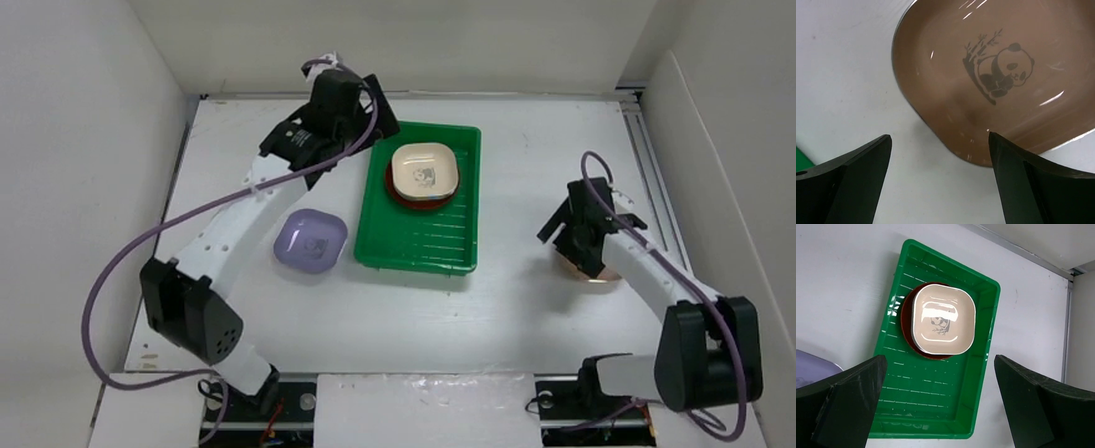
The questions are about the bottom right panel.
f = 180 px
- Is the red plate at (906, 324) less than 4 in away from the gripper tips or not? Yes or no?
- No
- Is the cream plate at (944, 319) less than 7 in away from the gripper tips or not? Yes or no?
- No
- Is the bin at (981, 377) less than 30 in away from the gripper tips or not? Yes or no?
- Yes
